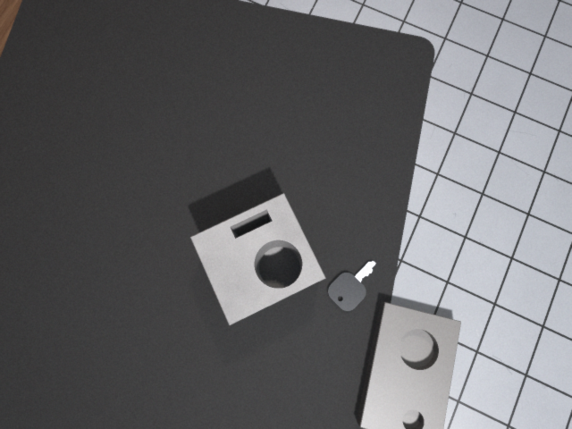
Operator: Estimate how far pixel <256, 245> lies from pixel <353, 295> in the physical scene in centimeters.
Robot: 9.2 centimetres
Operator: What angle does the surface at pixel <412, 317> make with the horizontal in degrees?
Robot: 0°
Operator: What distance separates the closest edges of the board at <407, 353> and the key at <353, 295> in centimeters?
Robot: 1.3 centimetres
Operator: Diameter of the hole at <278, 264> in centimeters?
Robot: 3.1 centimetres
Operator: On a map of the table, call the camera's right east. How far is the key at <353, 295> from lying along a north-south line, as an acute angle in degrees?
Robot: 47°
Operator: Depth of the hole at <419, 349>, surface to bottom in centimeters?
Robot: 0.9 centimetres
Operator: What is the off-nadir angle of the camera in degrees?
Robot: 10°
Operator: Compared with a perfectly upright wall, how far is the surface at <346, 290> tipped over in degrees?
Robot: 89°
